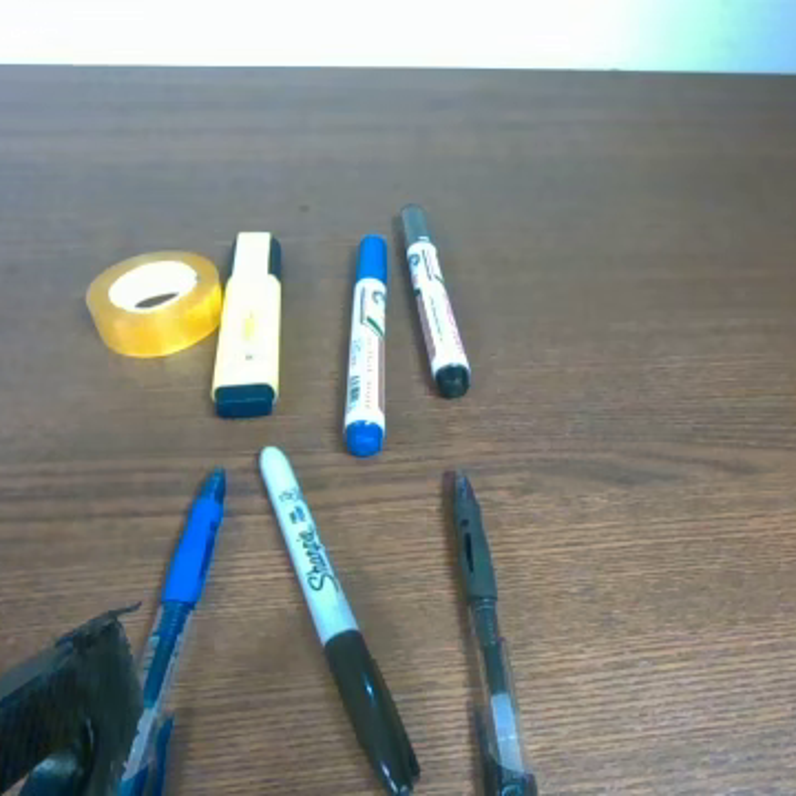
> Would denying that the blue-capped marker at x=368, y=312 is to the right of the blue marker at x=155, y=673 be a mistake?
Yes
> Suppose the blue marker at x=155, y=673 gets towed away from the blue-capped marker at x=368, y=312. Which side of the blue marker at x=155, y=673 is at the back, left or right?
Right
> Suppose you skip the blue marker at x=155, y=673 except when it is nearer the camera than the blue-capped marker at x=368, y=312. Do you skip the blue marker at x=155, y=673?
No
> In a depth visualization where nearer surfaces are drawn brighter, which would appear darker, the blue marker at x=155, y=673 or the blue-capped marker at x=368, y=312?
The blue-capped marker
> After turning the picture upside down, would the blue marker at x=155, y=673 end up nearer the top edge than the blue-capped marker at x=368, y=312?
Yes
